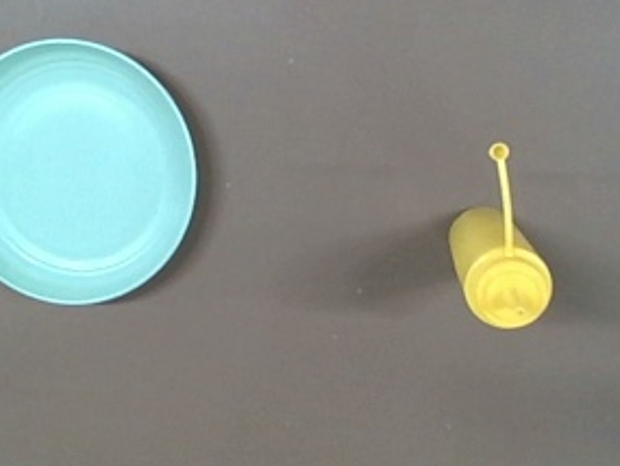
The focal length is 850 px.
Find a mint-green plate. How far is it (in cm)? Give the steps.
Location: (66, 160)
Endpoints: (69, 40), (69, 303)
Apparent size = 303 − 40 = 263 px
Real size ≈ 19.8 cm
Distance = focal length × real size ÷ apparent size = 850 × 19.8 ÷ 263 = 64.0 cm
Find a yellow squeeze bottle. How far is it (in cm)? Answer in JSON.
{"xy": [507, 281], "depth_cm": 45.8}
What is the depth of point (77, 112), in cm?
63.6
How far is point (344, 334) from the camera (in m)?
0.634
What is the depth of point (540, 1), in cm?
57.7
